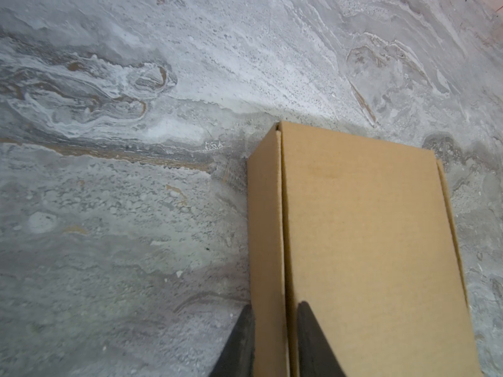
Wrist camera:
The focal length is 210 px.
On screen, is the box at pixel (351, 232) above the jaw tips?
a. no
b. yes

b. yes

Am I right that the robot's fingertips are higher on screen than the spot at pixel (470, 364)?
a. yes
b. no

a. yes

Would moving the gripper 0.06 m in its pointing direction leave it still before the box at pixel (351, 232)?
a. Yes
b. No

b. No

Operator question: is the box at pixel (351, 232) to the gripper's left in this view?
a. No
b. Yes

a. No

